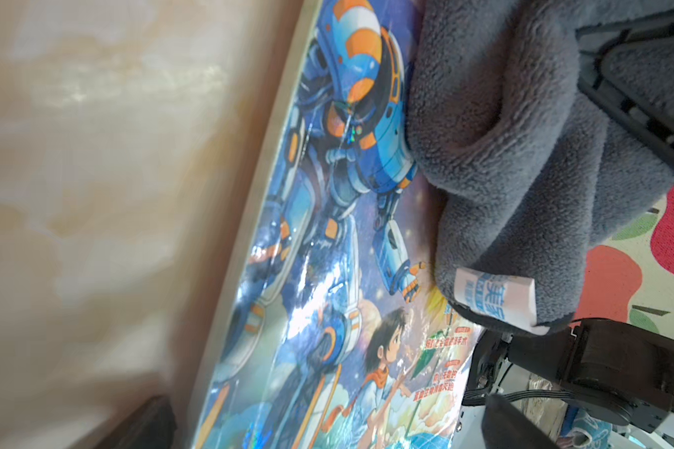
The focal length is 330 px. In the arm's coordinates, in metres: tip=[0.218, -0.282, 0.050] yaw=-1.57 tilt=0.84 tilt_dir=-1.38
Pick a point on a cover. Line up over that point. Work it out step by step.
Cover: at (322, 288)
Going straight down, the gripper lands at: (281, 371)
Offset right in the picture ≈ 0.018 m
Offset up in the picture ≈ 0.022 m
Picture right, in the arm's axes = (cos(yaw), sin(yaw)) = (cos(-1.57), sin(-1.57)) = (0.001, -1.000)
Picture up, in the arm's axes = (-sin(yaw), cos(yaw)) = (1.000, 0.001)
Move = offset right × picture right + offset up × picture up = 0.018 × (0.001, -1.000) + 0.022 × (1.000, 0.001) = (0.022, -0.018) m
New position = tip + move = (0.218, -0.282) + (0.022, -0.018) = (0.240, -0.300) m
Length of the move = √(0.022² + (-0.018)²) = 0.028 m
Lined up to begin with (within 0.02 m)? 0.028 ≥ 0.02, so no
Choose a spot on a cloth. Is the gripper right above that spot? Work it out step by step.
Cloth: at (528, 108)
Going straight down, the gripper lands at: (281, 371)
Offset right in the picture ≈ 0.074 m
Offset up in the picture ≈ 0.076 m
Picture right, in the arm's axes = (cos(yaw), sin(yaw)) = (cos(-1.57), sin(-1.57)) = (0.001, -1.000)
Picture up, in the arm's axes = (-sin(yaw), cos(yaw)) = (1.000, 0.001)
Move = offset right × picture right + offset up × picture up = 0.074 × (0.001, -1.000) + 0.076 × (1.000, 0.001) = (0.076, -0.074) m
New position = tip + move = (0.218, -0.282) + (0.076, -0.074) = (0.294, -0.356) m
Length of the move = √(0.076² + (-0.074)²) = 0.106 m
Lined up (within 0.02 m)? 0.106 ≥ 0.02, so no
